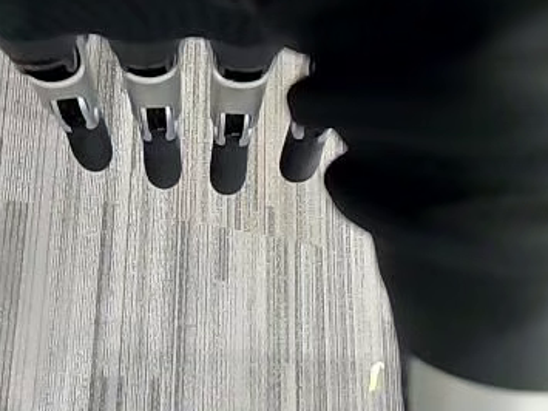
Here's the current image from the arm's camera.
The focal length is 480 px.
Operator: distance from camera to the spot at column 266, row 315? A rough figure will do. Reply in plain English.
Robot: In camera coordinates, the spot at column 266, row 315 has a depth of 31 inches.
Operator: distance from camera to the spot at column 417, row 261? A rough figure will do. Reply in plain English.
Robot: In camera coordinates, the spot at column 417, row 261 has a depth of 3 inches.
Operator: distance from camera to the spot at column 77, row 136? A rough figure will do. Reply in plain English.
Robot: In camera coordinates, the spot at column 77, row 136 has a depth of 6 inches.
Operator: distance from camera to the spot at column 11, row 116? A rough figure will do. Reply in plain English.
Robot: In camera coordinates, the spot at column 11, row 116 has a depth of 24 inches.
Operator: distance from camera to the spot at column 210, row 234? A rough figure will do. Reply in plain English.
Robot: In camera coordinates, the spot at column 210, row 234 has a depth of 30 inches.
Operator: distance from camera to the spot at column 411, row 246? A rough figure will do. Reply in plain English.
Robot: In camera coordinates, the spot at column 411, row 246 has a depth of 3 inches.
